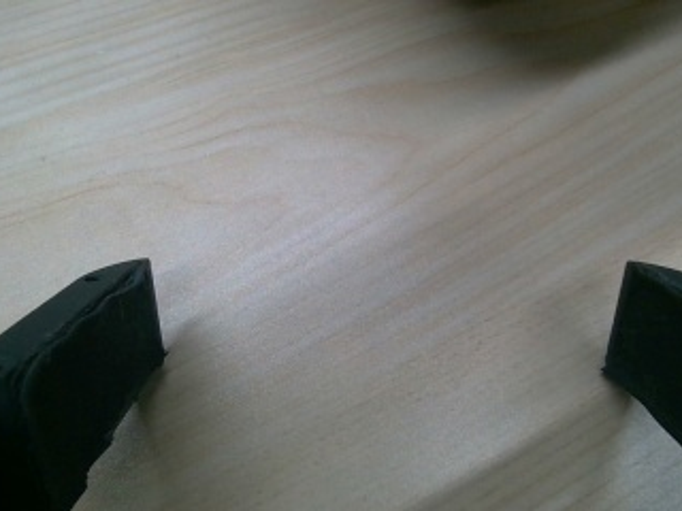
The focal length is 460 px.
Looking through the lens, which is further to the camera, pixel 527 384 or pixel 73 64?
pixel 73 64

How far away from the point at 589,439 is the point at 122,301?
0.09m

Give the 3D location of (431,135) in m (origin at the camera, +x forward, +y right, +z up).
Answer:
(0.122, 0.024, 0.032)

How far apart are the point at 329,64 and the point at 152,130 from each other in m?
0.05

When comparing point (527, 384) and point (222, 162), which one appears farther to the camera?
point (222, 162)

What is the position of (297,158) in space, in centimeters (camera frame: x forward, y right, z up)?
(11.9, -1.1, 2.5)

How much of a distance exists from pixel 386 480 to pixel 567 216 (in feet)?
0.24

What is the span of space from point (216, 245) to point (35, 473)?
61 mm

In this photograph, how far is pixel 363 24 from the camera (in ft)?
0.46

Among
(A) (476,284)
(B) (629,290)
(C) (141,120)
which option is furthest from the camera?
(C) (141,120)

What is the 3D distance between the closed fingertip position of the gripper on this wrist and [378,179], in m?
0.03

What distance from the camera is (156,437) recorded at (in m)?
0.09

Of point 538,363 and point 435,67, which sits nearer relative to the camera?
point 538,363

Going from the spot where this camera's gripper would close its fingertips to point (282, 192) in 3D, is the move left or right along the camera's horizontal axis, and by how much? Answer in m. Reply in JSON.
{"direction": "left", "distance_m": 0.025}

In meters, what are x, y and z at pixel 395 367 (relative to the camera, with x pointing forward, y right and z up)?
(0.096, 0.011, -0.023)

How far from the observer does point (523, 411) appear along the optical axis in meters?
0.09

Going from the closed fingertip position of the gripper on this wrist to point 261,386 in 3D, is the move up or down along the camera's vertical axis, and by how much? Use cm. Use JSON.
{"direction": "down", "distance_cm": 1.9}

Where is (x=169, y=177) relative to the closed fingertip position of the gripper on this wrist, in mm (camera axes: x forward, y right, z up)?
(4, -53, 27)

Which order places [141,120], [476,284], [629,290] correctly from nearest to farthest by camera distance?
[629,290], [476,284], [141,120]

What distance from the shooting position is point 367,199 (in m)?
0.11

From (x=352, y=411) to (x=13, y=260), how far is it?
3.35 inches

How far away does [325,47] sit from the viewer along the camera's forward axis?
0.449ft

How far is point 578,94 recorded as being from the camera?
5.07 inches

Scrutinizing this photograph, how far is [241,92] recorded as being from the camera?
129 millimetres

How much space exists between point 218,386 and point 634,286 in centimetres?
8.0

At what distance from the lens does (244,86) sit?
130 mm

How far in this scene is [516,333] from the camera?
99 millimetres
